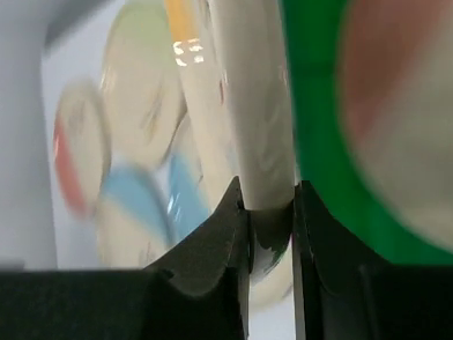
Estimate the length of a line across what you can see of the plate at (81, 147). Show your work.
True size ≈ 21.7 cm
Edges: (82, 81), (82, 216)
Apparent size = 216 − 81 = 135 px
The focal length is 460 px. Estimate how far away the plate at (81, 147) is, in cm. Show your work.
Distance = focal length × true size / apparent size = 460 × 21.7 / 135 = 73.9 cm
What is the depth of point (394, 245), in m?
0.311
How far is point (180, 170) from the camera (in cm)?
50.3
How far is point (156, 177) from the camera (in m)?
0.547
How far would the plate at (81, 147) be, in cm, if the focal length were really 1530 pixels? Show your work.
Distance = focal length × true size / apparent size = 1530 × 21.7 / 135 = 245.9 cm
